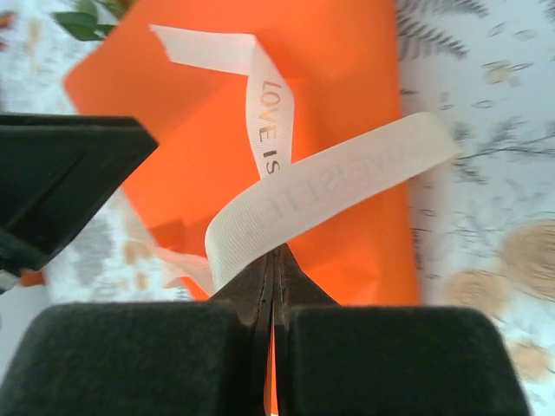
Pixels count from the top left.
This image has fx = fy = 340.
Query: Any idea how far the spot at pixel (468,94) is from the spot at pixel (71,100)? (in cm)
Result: 33.0
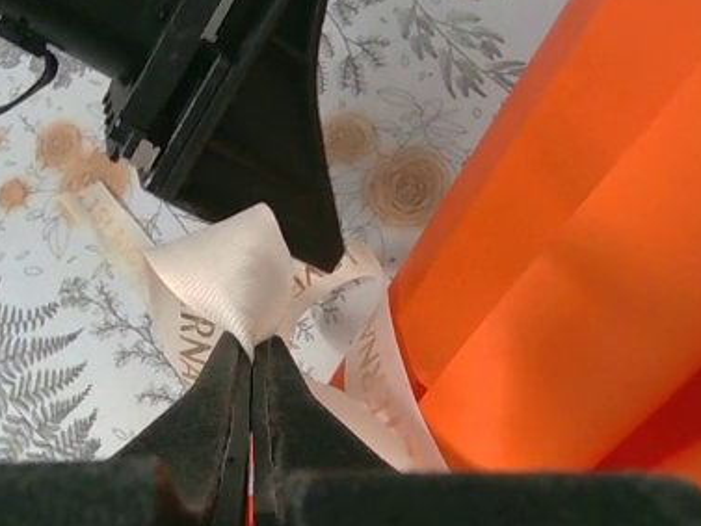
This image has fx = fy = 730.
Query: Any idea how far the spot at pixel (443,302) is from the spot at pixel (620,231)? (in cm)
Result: 6.0
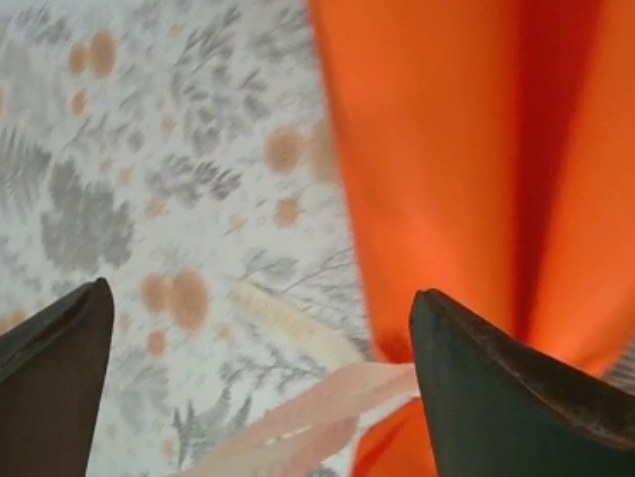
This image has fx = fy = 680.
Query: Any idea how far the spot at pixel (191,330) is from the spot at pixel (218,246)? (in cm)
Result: 7.1
